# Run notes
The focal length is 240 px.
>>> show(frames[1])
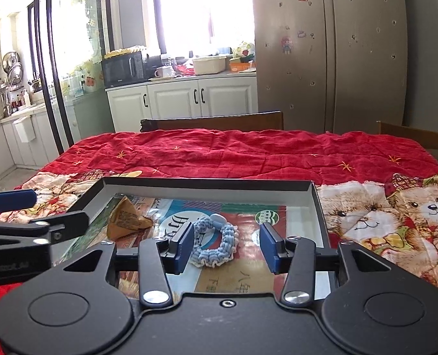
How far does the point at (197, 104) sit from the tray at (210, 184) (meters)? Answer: 1.570
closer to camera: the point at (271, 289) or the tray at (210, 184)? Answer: point at (271, 289)
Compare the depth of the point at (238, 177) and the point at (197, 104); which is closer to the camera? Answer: point at (238, 177)
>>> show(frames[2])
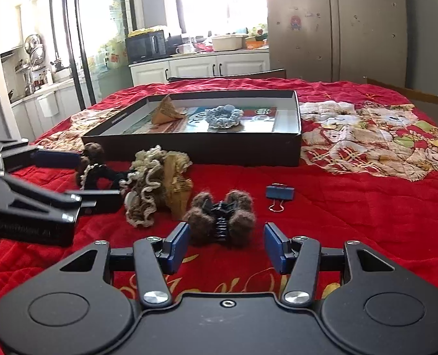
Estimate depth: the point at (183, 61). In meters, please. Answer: 1.879
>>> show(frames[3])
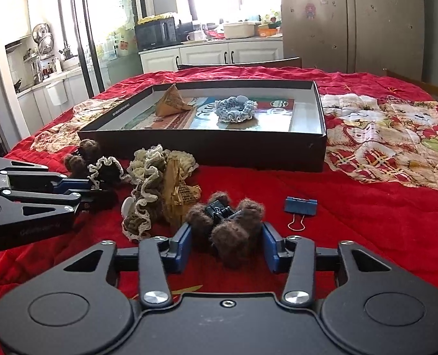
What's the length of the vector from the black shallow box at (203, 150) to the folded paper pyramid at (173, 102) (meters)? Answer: 0.166
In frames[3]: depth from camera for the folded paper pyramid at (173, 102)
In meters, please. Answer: 0.372
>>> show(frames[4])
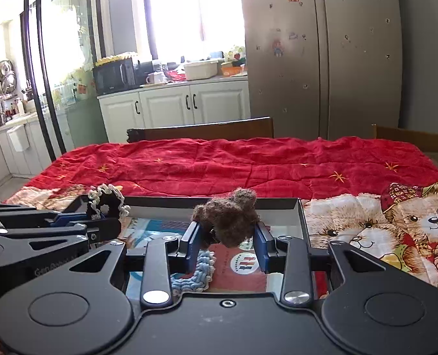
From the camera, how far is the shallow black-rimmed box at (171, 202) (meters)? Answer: 0.303
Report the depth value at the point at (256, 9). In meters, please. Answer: 1.016
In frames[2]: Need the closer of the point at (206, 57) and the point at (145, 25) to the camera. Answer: point at (206, 57)
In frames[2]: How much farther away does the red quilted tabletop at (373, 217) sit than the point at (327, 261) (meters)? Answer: 0.095
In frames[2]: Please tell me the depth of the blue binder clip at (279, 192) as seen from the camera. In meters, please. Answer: 0.220
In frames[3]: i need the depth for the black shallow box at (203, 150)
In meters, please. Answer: 0.248
